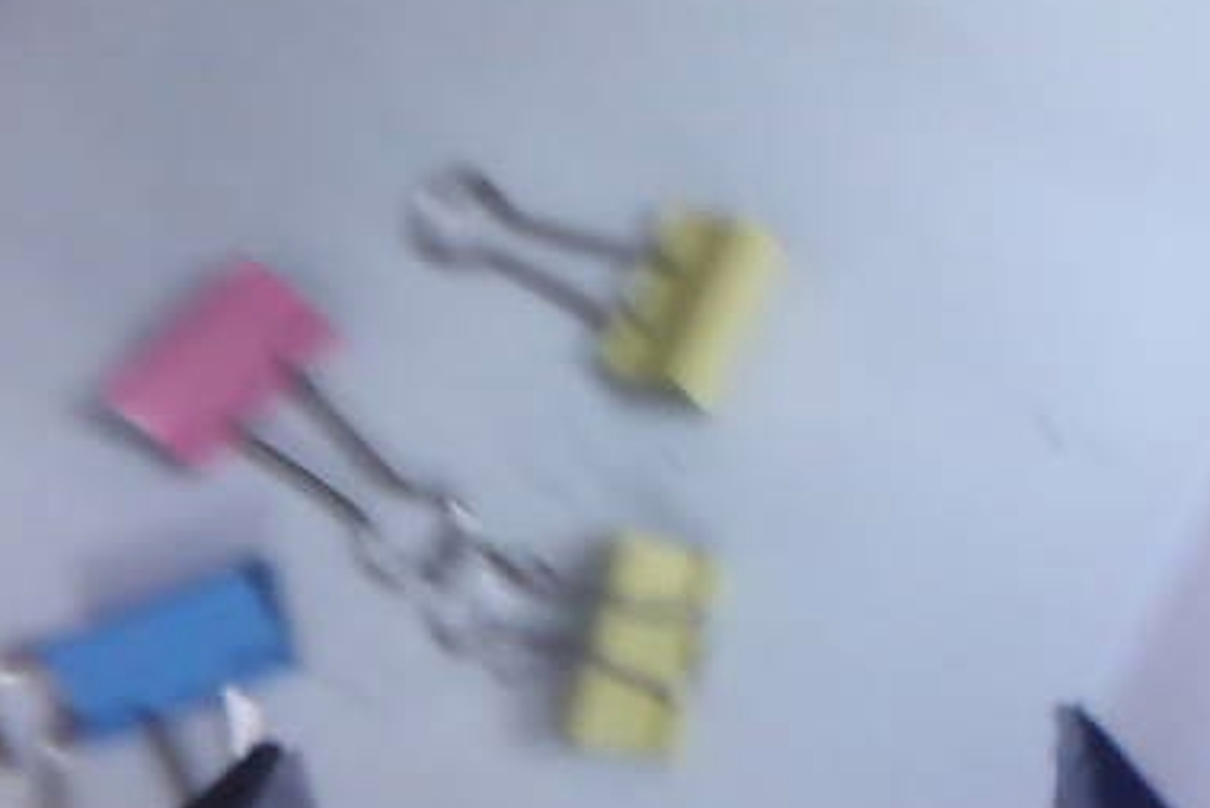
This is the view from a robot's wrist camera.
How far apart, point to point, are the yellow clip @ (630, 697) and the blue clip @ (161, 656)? Approximately 0.058m.
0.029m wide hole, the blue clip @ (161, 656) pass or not Yes.
